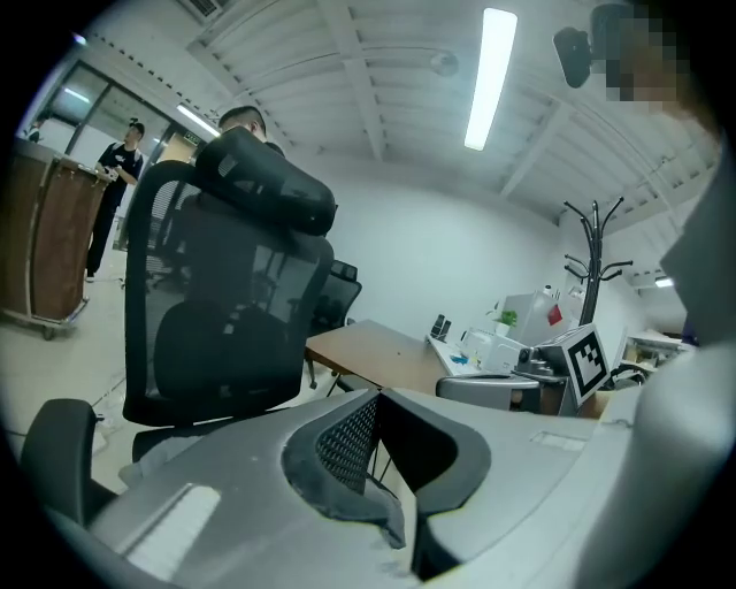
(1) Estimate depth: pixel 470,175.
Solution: Pixel 470,175 sits about 5.8 ft away.
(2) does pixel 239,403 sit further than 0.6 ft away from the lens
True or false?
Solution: true
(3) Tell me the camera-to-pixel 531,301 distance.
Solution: 3.8 ft from the camera.
